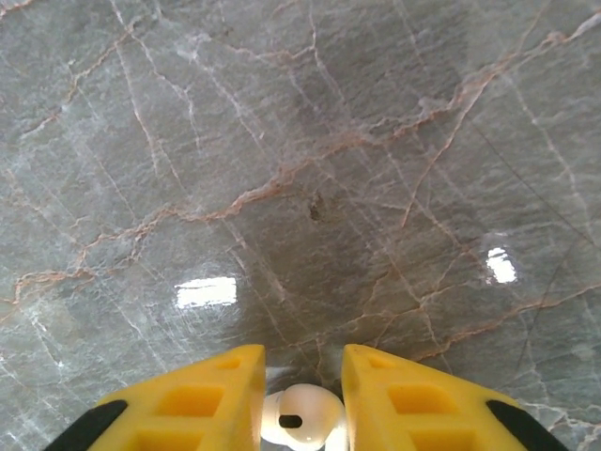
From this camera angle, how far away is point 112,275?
96 mm

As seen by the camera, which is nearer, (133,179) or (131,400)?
(131,400)

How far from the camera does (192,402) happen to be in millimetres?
71

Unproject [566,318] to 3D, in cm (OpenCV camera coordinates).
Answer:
(5.6, 2.0, 7.7)

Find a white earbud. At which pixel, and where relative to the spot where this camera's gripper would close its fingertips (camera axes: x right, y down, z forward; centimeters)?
(300, 418), offset (-0.1, 1.4, -0.1)

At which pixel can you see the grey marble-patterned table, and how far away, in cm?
(309,188), 7.8 cm

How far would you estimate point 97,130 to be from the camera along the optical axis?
8.2 centimetres

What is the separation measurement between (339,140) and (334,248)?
0.024m

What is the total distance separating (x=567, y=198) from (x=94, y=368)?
0.131 m

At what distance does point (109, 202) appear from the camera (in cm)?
8.8

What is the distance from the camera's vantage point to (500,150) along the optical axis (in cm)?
6.8

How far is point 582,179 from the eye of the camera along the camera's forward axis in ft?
0.221

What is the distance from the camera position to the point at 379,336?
0.088 meters

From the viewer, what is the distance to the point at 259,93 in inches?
2.85

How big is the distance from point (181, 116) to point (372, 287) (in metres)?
0.056

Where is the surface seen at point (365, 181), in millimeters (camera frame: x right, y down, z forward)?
(13, -8, 75)

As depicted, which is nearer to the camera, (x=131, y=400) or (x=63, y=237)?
(x=131, y=400)
